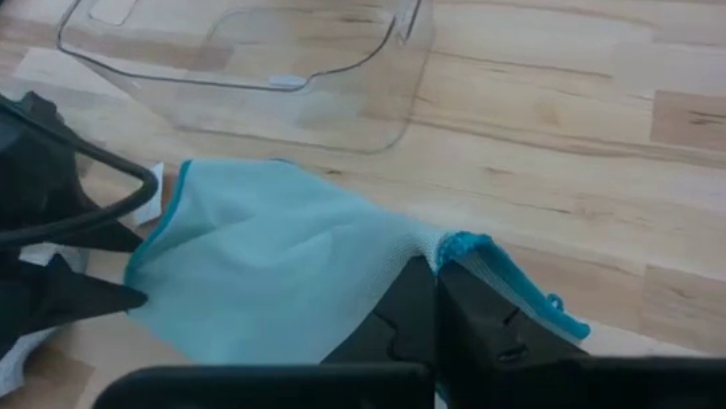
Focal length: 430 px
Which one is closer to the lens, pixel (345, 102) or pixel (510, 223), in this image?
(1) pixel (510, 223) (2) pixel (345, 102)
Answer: 1
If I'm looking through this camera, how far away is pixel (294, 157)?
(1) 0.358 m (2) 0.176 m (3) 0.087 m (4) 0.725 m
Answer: 1
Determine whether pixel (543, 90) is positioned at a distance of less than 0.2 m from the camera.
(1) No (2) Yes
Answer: 1
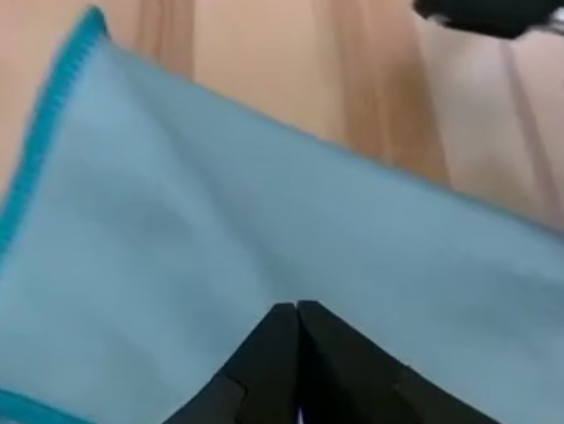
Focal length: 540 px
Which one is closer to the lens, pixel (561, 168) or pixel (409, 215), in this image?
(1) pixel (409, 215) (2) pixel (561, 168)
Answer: 1
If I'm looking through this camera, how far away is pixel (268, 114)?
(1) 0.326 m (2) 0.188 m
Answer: 2
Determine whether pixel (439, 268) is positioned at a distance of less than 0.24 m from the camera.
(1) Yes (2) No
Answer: 1
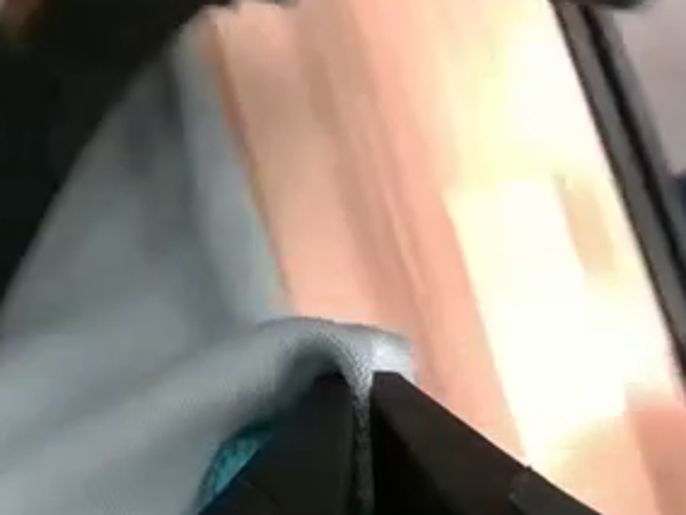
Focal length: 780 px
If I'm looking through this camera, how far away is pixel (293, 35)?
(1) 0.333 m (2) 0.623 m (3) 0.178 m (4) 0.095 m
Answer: 3
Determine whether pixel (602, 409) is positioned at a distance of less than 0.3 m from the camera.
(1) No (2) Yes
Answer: 2
